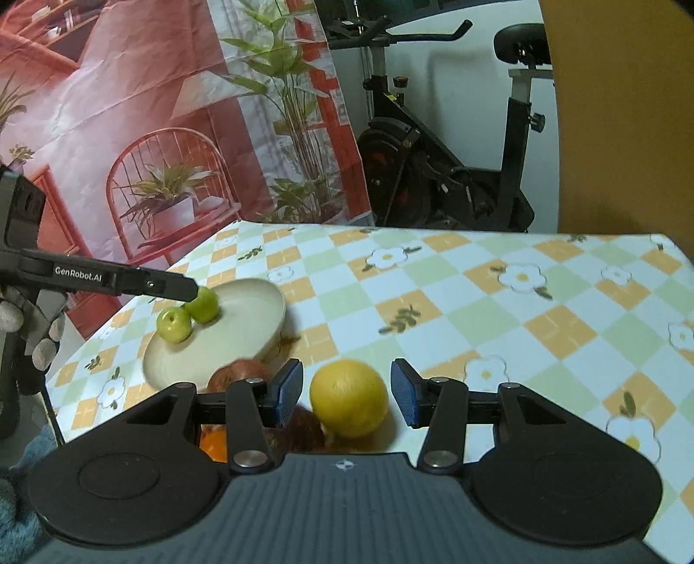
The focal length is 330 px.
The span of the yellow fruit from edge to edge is five centimetres.
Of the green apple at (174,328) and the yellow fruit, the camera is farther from the green apple.
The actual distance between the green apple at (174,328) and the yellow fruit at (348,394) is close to twenty-six centimetres.
